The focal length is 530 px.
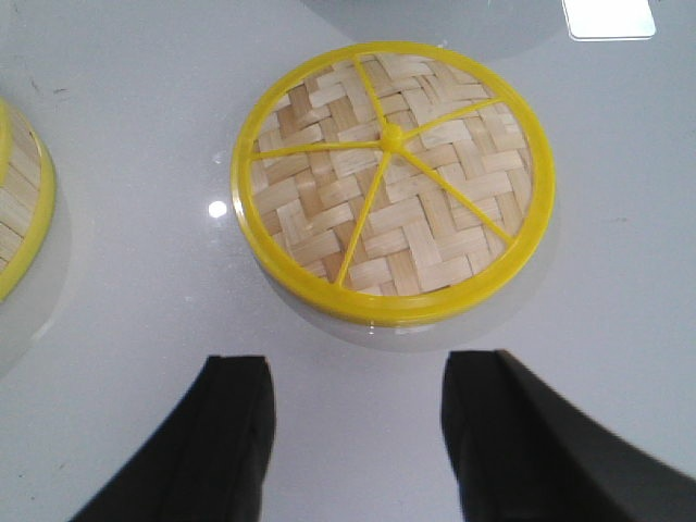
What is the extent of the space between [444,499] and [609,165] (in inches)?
10.03

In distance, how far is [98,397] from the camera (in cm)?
32.4

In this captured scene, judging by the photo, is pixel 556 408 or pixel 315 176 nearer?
pixel 556 408

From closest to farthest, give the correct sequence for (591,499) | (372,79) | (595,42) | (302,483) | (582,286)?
1. (591,499)
2. (302,483)
3. (582,286)
4. (372,79)
5. (595,42)

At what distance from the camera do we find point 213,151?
1.309 feet

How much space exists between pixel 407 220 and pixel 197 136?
0.179 meters

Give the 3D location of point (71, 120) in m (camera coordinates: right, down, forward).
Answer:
(-0.209, -0.098, 0.414)

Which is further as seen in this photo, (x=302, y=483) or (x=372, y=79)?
(x=372, y=79)

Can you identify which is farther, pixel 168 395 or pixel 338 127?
pixel 338 127

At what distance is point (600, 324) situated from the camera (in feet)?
1.102

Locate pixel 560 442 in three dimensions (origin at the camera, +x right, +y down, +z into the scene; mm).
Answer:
(31, 28, 77)

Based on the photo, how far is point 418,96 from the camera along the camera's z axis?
1.227ft

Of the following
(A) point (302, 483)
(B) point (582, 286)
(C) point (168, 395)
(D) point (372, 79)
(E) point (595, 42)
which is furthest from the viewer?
(E) point (595, 42)

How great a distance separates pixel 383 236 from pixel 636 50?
27.5 centimetres

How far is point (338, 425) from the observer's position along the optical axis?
0.313 meters

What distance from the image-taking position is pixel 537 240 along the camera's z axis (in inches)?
13.46

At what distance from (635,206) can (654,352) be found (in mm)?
103

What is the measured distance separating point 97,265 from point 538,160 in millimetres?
305

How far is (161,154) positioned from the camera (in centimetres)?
39.9

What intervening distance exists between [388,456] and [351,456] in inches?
0.83

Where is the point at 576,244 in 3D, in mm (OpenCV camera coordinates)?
(155, -3, 360)

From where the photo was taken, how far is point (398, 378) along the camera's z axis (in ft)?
1.064

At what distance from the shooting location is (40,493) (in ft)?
0.990
